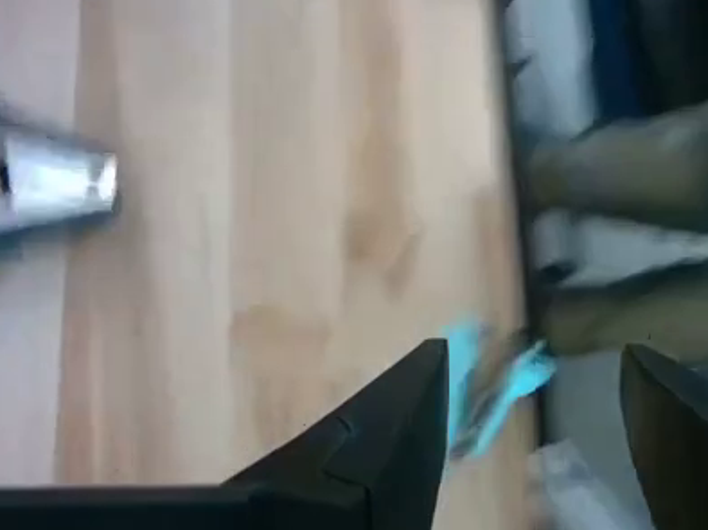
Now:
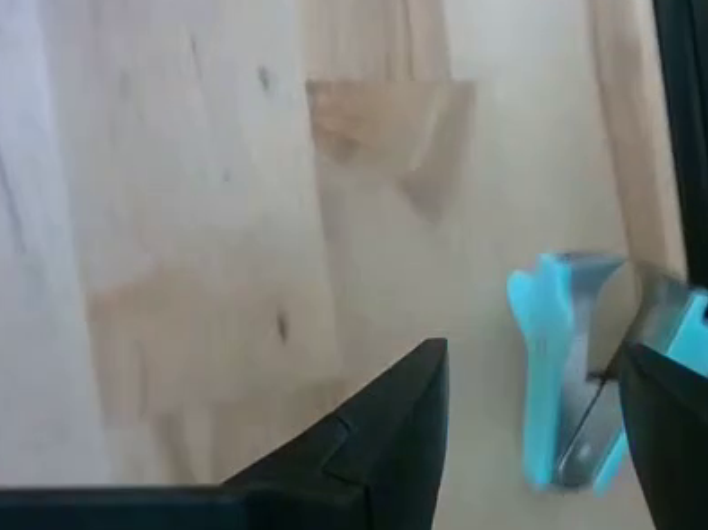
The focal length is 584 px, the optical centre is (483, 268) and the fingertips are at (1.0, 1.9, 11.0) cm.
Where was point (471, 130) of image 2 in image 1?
[417, 257]
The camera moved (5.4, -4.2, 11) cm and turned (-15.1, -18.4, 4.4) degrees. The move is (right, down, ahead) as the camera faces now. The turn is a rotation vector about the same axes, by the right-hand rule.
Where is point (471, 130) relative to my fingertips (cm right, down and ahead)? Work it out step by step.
Same point in image 1: (417, 257)
Lens distortion: small
Corrected for the turn = (417, 257) rotated by (15.1, 18.4, -4.4) degrees = (602, 94)
Parallax in x = 602 − 471 = 131 px
Pixels from centre = 602 − 483 = 119 px
Depth = (focal length × move right − pixels from centre × move ahead) / parallax = (584 × 5.4 − 119 × 11) / 131 = (3153.6 − 1309) / 131 = 1844.6 / 131 = 14.1 cm
Right of the camera = (x − centre x) × depth / focal length = (471 − 483) × 14.1 / 584 = -0.3 cm
Down from the camera = (y − centre y) × depth / focal length = (130 − 268) × 14.1 / 584 = -3.3 cm
Offset = (right, down, depth) − fingertips = (-0.3, -3.3, 14.1) − (1.0, 1.9, 11.0) = (-1.3, -5.2, 3.1) cm
Would closing now pinch that exact spot? no
